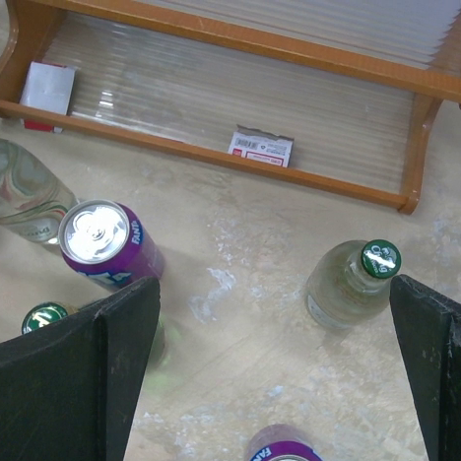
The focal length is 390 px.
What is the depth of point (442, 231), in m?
0.45
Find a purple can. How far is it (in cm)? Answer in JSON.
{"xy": [107, 246], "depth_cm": 30.0}
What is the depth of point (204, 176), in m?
0.45
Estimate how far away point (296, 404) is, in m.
0.38
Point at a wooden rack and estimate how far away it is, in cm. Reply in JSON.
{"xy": [410, 86], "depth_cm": 31.4}
